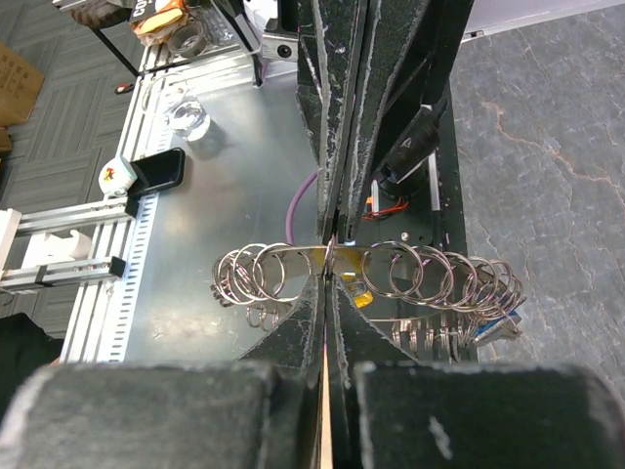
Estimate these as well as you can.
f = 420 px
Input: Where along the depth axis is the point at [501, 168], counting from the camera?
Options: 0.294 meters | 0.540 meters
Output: 0.540 meters
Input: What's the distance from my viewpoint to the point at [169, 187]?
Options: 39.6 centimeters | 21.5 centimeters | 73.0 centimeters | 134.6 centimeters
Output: 73.0 centimeters
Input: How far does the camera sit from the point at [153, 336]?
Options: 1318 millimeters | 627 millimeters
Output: 627 millimeters
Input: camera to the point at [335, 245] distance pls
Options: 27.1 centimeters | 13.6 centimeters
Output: 13.6 centimeters
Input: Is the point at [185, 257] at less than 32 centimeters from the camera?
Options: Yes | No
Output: No
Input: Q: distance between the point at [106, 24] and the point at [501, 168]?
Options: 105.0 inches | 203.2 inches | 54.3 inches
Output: 54.3 inches
